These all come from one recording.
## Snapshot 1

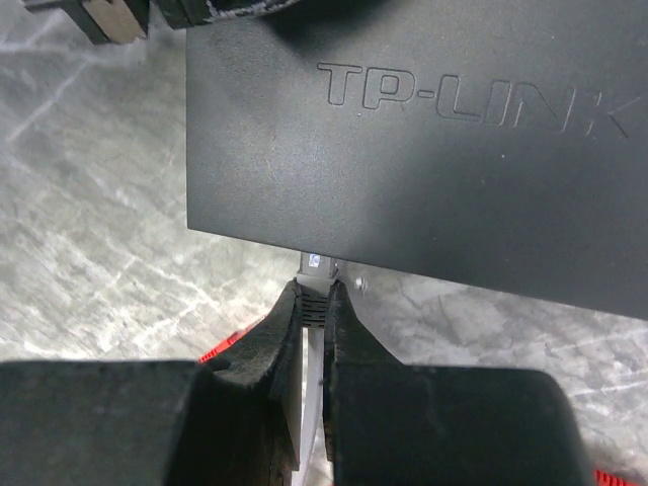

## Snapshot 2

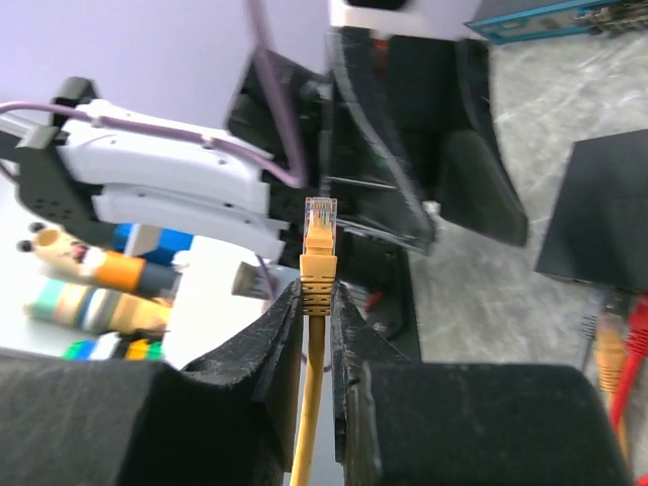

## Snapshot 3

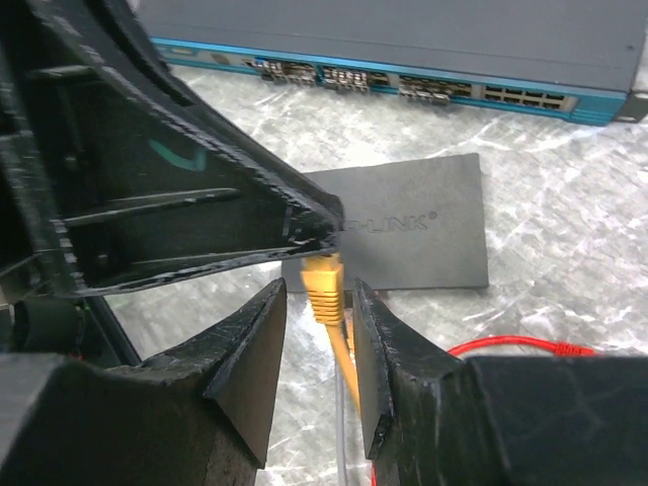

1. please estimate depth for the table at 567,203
11.5 in
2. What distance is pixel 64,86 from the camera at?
4.3 in
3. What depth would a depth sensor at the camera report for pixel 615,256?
10.9 in
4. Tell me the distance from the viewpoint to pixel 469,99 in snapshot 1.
4.0 in
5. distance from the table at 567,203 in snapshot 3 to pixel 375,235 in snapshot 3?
5.7 in
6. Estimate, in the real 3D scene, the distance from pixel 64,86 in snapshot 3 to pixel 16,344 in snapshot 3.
12.7 in
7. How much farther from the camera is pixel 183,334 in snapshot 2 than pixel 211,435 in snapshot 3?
86.3 in
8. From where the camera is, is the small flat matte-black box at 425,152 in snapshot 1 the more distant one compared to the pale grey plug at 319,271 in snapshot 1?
no
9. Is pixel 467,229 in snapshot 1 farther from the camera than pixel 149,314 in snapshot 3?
no
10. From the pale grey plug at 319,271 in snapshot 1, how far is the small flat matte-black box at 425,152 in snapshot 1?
2.2 in
